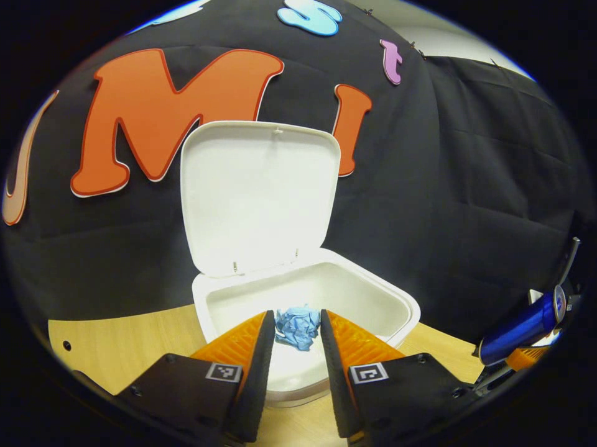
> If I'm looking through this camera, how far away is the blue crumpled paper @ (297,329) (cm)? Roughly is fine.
12 centimeters.
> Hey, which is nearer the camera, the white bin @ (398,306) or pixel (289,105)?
The white bin @ (398,306).
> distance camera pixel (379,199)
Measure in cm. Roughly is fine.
66 centimeters.
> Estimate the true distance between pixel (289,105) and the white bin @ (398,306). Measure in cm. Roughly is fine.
46 centimeters.
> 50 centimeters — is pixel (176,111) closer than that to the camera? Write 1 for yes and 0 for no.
1
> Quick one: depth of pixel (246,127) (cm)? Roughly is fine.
18 centimeters.
